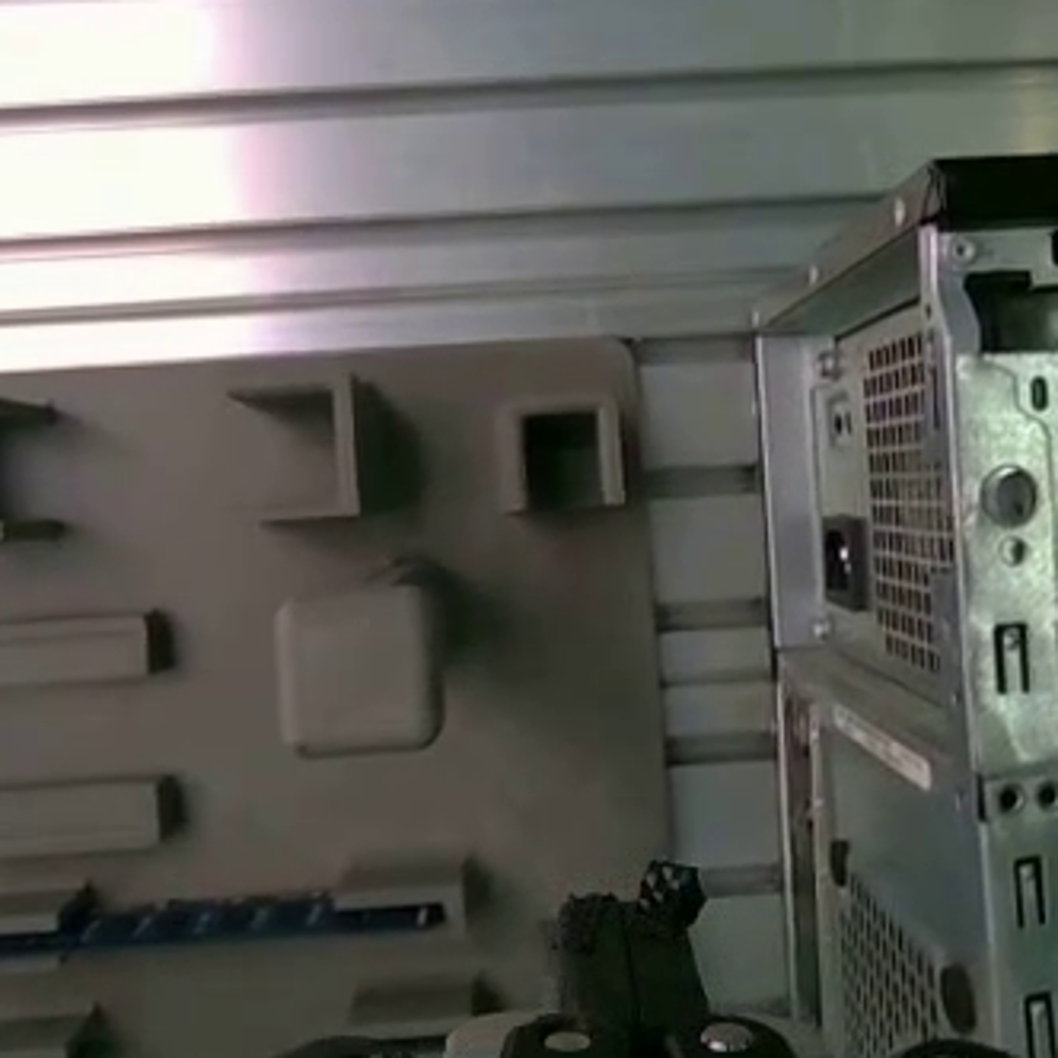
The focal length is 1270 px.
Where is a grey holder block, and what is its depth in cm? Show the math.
Pixel: (559, 441)
Endpoints: (498, 454), (623, 454)
Span in pixels = 623 - 498 = 125 px
True span ≈ 3.3 cm
Distance from the camera = focal length * true span / span in pixels = 1270 * 3.3 / 125 = 33.5 cm
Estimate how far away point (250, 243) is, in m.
0.378
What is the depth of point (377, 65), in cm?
38.0
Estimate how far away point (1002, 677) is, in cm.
20.6
